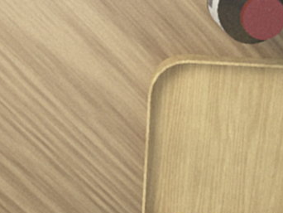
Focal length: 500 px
distance from the bottle at (246, 8) to the tray at (234, 146)? Answer in a sentence.
=> My estimate is 22.6 cm.
Need to know the nearer one: the tray at (234, 146) or the bottle at (246, 8). Tell me briefly.
=> Should be the bottle.
I want to know how far the spot at pixel (34, 207) is from the camera. Answer in a sentence.
=> The depth is 57.4 cm.
Tell me how far it is between the spot at pixel (34, 207) and the spot at pixel (267, 92). Answer in a sentence.
=> It's about 29.1 cm.
How far away from the viewer does the spot at pixel (184, 28) sit? Tell me briefly.
=> 51.1 cm.
